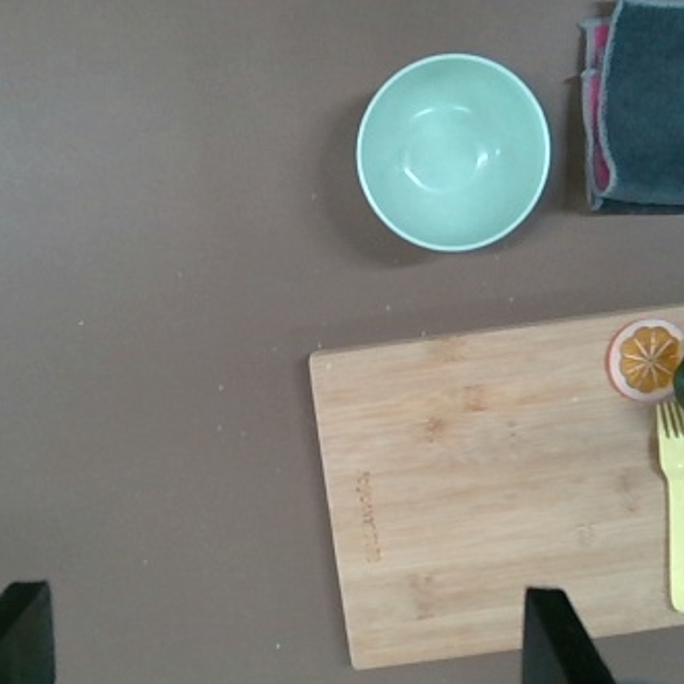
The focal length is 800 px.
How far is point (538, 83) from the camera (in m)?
0.541
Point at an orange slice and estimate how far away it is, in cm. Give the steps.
Location: (647, 348)
Edge pixels: (630, 398), (658, 318)
Span in the image = √((658 - 630)² + (398 - 318)²) = 85 px
Actual span ≈ 5.9 cm
Depth = focal length × actual span / span in the image = 800 × 5.9 / 85 = 55.5 cm
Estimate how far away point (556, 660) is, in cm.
12.2
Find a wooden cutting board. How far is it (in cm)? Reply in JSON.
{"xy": [492, 468], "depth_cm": 56.5}
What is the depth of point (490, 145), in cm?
52.7
